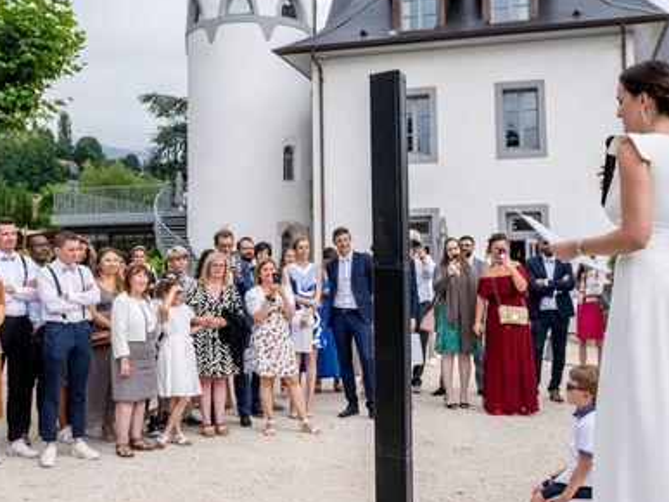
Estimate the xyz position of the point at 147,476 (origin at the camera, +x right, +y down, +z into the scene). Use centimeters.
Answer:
(-150, 181, 649)

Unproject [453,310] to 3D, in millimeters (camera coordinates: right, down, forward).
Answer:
(1427, 709, 9536)

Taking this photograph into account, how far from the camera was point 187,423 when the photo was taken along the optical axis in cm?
877

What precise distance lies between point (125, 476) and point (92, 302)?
155cm

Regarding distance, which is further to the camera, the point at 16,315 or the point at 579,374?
the point at 16,315

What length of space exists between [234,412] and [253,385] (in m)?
0.62

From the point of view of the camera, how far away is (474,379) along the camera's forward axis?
38.2 feet

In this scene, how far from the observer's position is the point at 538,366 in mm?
10562

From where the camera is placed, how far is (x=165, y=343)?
7.70 metres

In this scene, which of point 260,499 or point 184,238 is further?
point 184,238

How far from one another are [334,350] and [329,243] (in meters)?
10.5

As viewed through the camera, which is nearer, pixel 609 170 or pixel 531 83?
pixel 609 170

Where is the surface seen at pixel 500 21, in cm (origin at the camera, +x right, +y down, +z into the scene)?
(406, -561, 1926)

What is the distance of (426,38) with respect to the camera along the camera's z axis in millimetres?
19297

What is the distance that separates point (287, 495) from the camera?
234 inches

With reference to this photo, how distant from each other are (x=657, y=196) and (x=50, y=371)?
5627 mm

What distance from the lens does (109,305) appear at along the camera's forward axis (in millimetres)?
7955

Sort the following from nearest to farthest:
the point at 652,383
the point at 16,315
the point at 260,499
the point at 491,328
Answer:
the point at 652,383 → the point at 260,499 → the point at 16,315 → the point at 491,328

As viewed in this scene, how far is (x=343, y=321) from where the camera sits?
347 inches

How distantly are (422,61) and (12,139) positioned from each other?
985 cm

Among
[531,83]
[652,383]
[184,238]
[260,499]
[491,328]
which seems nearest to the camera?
[652,383]

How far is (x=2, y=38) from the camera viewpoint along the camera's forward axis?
51.9 feet

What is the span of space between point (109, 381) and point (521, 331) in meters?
4.47
